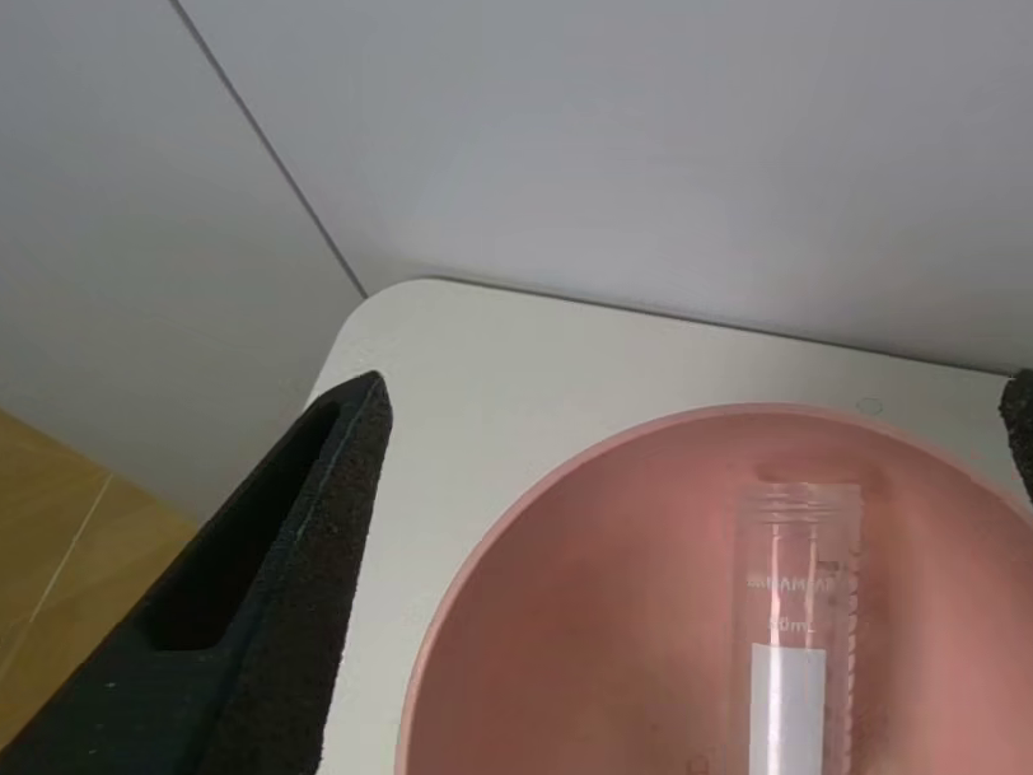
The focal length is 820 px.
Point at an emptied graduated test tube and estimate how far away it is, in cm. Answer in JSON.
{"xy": [794, 516], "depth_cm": 19.2}
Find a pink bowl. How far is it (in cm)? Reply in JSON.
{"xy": [569, 691], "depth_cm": 21.6}
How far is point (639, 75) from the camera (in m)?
0.199
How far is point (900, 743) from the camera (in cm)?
21.5
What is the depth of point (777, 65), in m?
0.186
